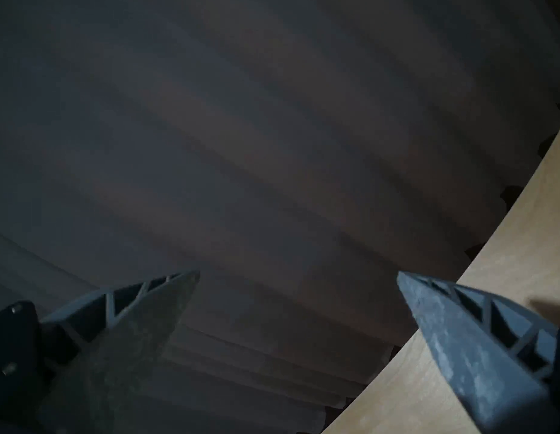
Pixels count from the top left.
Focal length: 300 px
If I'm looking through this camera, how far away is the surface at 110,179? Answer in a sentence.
The surface at 110,179 appears at a camera distance of 0.665 meters.

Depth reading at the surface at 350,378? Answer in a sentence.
The z-distance from the camera to the surface at 350,378 is 1.100 meters.

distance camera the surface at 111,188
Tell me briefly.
The surface at 111,188 is at a depth of 0.673 meters.

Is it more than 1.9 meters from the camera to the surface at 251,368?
no

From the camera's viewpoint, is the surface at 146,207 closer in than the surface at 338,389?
yes

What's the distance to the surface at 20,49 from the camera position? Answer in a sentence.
As far as I can tell, the surface at 20,49 is 0.512 meters from the camera.

